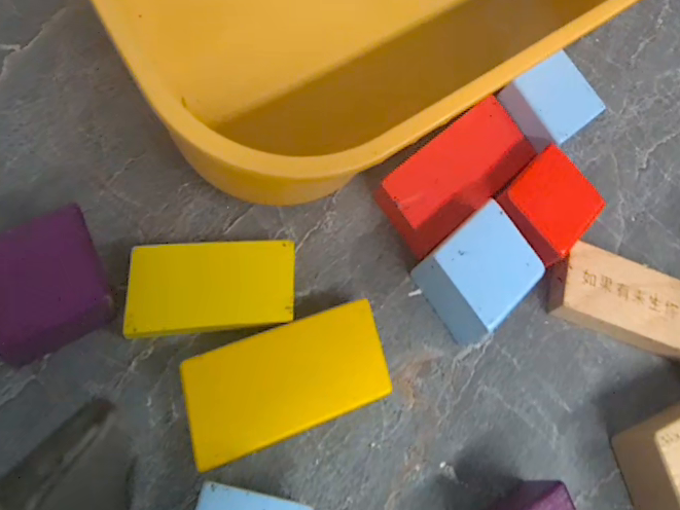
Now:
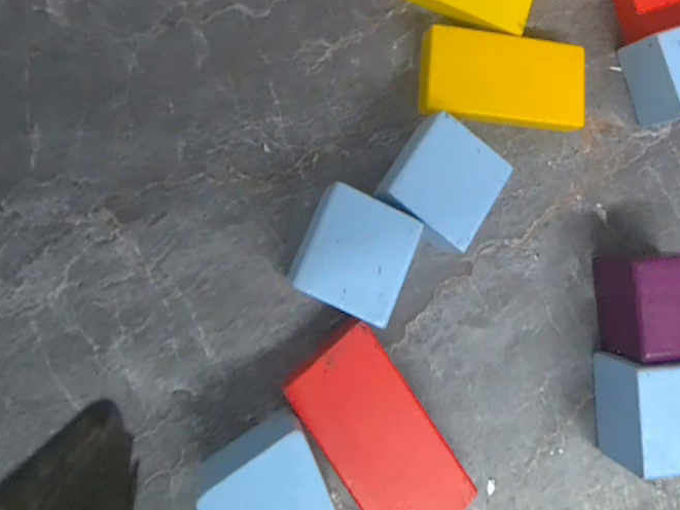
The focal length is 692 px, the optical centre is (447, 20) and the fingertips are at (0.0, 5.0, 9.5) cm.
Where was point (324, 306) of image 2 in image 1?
out of view
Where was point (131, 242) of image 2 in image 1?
out of view
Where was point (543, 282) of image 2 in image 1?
out of view
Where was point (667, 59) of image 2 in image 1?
[452, 278]
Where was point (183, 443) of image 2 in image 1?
out of view
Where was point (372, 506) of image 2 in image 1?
out of view
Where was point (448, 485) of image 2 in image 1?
out of view
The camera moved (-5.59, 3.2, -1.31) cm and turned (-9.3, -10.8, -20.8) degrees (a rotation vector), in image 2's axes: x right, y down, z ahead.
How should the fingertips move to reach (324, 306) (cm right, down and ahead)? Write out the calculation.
In image 1: out of view, so can't triangulate
Depth by eye ~ 22.2 cm
Right of the camera ~ -4.0 cm
Down from the camera ~ 8.6 cm
Offset = (right, down, depth) - fingertips = (-4.0, 8.6, 22.2) - (0.0, 5.0, 9.5) = (-4.0, 3.6, 12.7) cm
Would the fingertips close on that exact spot? no
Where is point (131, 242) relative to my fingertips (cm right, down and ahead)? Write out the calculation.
In image 1: out of view, so can't triangulate
Depth by eye ~ 21.1 cm
Right of the camera ~ -9.7 cm
Down from the camera ~ 6.3 cm
Offset = (right, down, depth) - fingertips = (-9.7, 6.3, 21.1) - (0.0, 5.0, 9.5) = (-9.7, 1.3, 11.6) cm
Would the fingertips close on that exact spot? no
